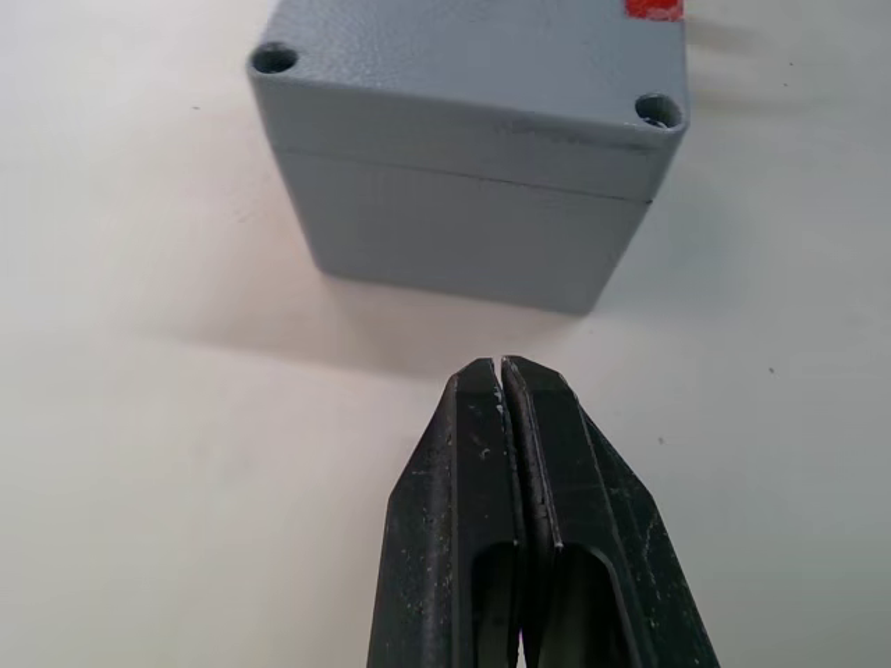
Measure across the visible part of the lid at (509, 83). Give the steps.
Real span: about 7.2 cm
Edges: (261, 48), (687, 108)
Apparent span = sqrt((687 - 261)^2 + (108 - 48)^2) = 430 px
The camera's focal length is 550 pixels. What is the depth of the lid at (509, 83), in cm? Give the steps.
Depth = focal length * real span / apparent span = 550 * 7.2 / 430 = 9.2 cm
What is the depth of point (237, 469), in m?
0.116
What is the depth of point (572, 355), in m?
0.132
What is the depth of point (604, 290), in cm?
14.0
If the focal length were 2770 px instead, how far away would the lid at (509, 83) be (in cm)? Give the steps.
Depth = focal length * real span / apparent span = 2770 * 7.2 / 430 = 46.4 cm
